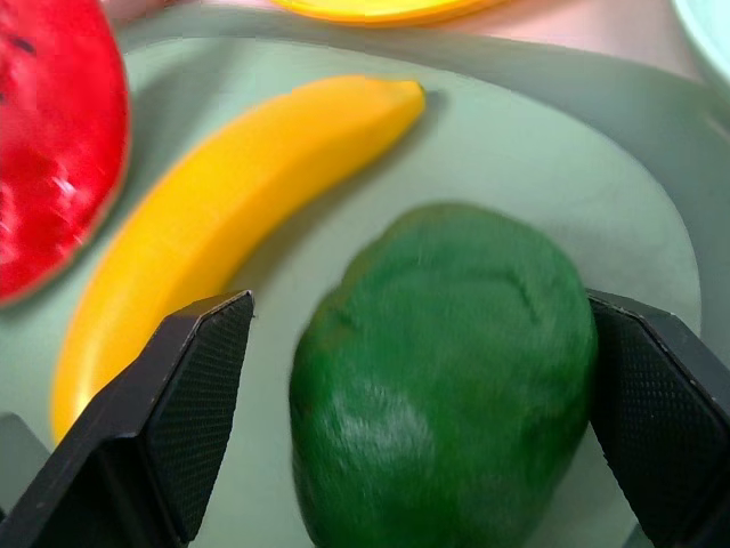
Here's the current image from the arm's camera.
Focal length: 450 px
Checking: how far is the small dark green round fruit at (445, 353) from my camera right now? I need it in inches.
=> approximately 2.8 in
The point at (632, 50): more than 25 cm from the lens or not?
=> no
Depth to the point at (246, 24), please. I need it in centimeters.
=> approximately 19.7 cm
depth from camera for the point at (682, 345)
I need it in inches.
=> approximately 2.7 in
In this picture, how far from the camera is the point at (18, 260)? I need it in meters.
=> approximately 0.161 m
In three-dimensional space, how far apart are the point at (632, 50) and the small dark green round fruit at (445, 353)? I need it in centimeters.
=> approximately 11.8 cm
